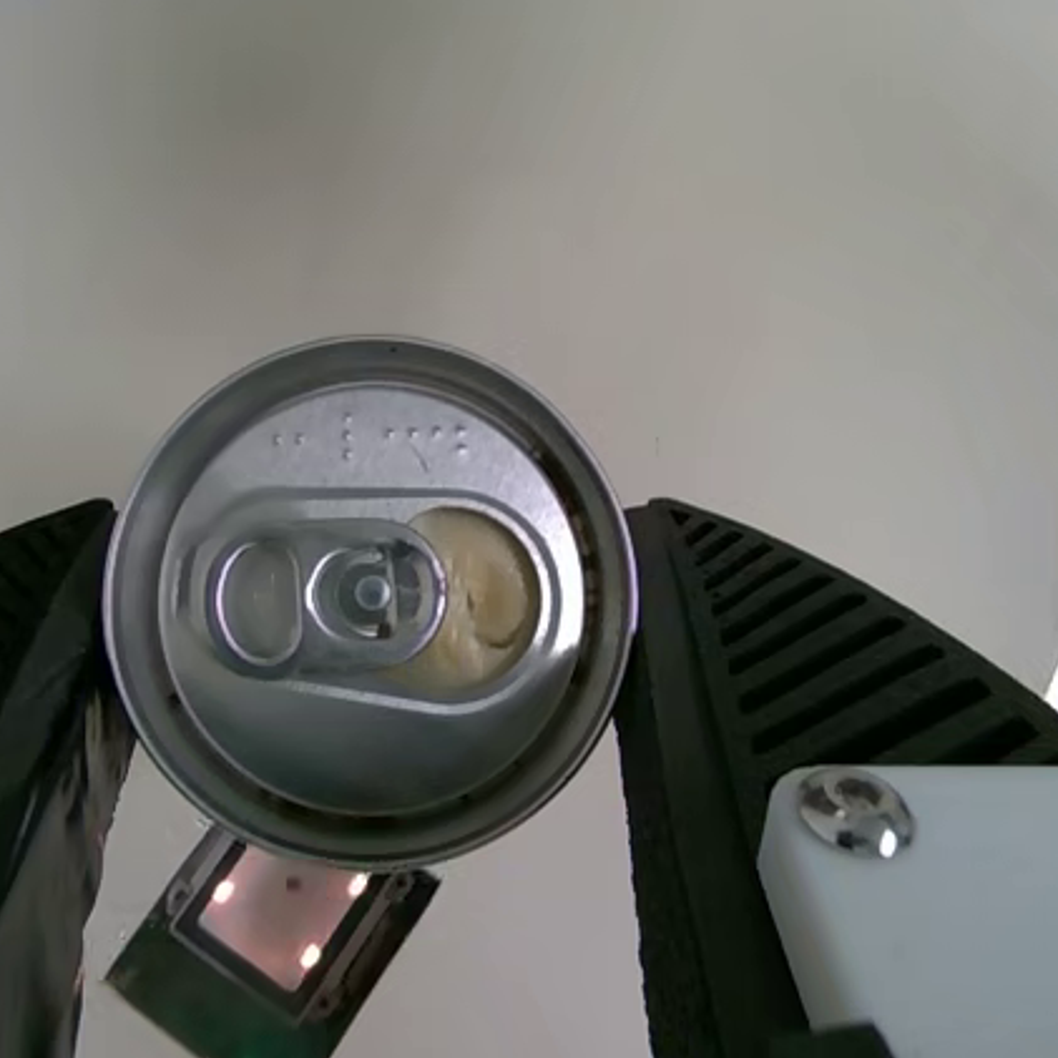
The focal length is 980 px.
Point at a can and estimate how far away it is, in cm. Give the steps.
Location: (378, 458)
Endpoints: (302, 855), (435, 344)
Apparent size = √((435 − 302)² + (855 − 344)²) = 528 px
Physical size ≈ 5.6 cm
Distance = focal length × physical size / apparent size = 980 × 5.6 / 528 = 10.4 cm
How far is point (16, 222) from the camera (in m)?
0.30
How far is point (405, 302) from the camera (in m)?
0.30
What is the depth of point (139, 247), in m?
0.30
